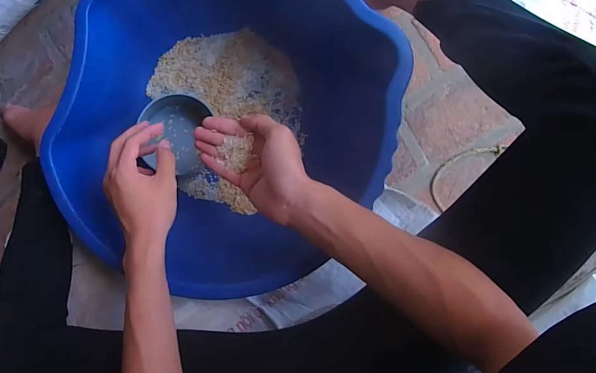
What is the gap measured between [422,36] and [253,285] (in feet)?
1.569

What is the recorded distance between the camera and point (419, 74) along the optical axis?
62.1 cm

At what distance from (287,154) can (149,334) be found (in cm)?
23.7

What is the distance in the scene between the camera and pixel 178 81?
23.97 inches

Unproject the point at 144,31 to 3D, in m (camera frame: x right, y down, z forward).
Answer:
(-0.223, -0.236, 0.532)

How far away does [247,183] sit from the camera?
1.474 feet

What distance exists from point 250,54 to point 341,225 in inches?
14.16

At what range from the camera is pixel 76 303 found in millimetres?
619

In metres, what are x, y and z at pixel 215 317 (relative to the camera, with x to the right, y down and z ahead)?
(-0.139, 0.227, 0.652)

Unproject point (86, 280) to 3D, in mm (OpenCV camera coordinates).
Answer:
(-379, 169, 628)

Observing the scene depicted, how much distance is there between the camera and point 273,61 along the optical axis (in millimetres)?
610

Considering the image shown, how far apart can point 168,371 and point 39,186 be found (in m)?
0.344

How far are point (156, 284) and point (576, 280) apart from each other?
66.3 centimetres

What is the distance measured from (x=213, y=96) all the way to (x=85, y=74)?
216 mm

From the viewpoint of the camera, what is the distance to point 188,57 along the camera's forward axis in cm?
60.0

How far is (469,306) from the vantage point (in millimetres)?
306

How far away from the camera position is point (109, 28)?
0.457 meters

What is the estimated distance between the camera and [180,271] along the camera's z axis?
0.496 m
